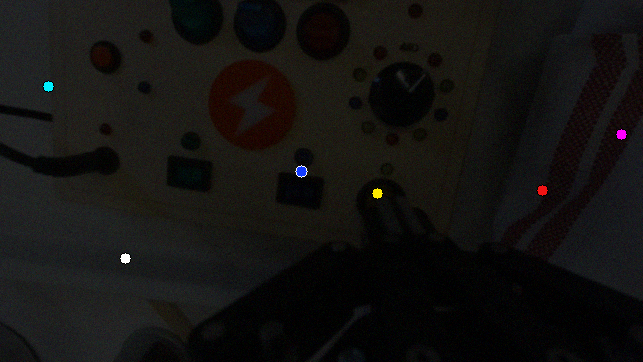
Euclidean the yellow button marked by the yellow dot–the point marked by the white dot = 14.9 centimeters
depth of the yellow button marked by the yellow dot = 16.8 centimeters
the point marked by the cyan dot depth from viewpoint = 20.1 centimeters
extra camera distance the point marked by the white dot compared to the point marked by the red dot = 4.8 centimeters
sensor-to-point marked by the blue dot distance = 17.1 centimeters
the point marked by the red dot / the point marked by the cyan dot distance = 25.5 centimeters
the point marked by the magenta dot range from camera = 14.5 centimeters
